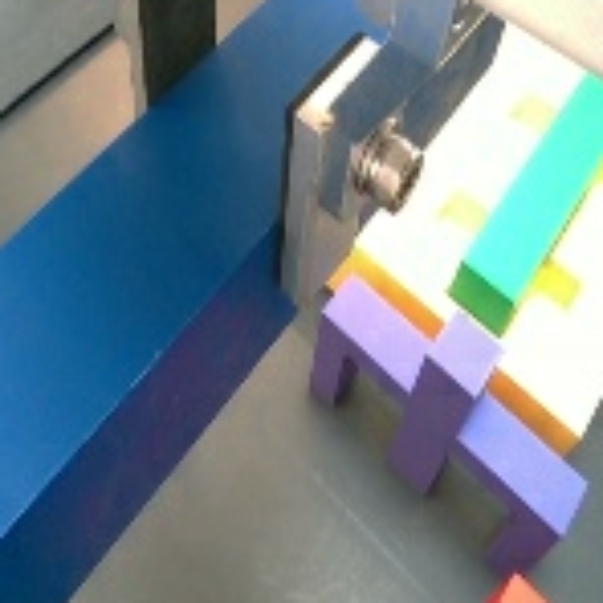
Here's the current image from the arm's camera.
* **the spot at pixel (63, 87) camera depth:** 0.545 metres
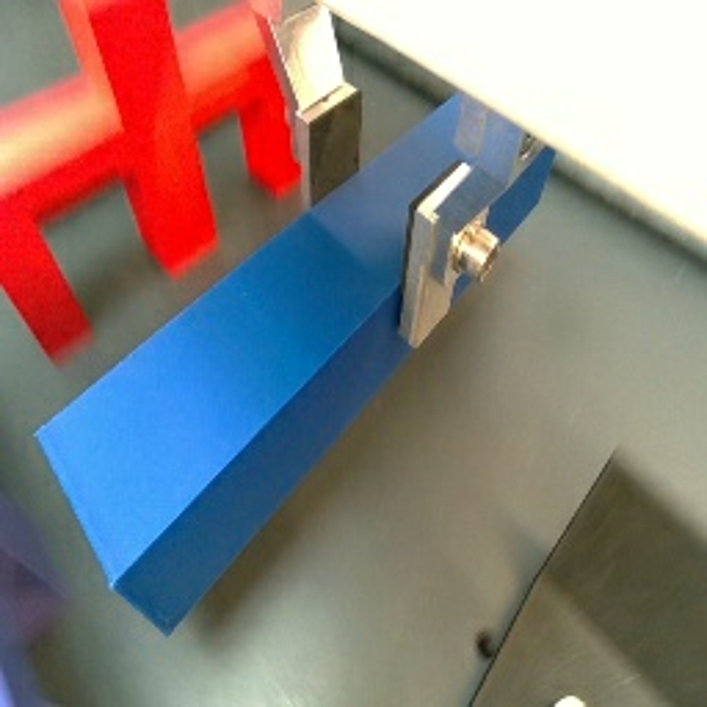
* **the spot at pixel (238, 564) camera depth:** 0.156 metres
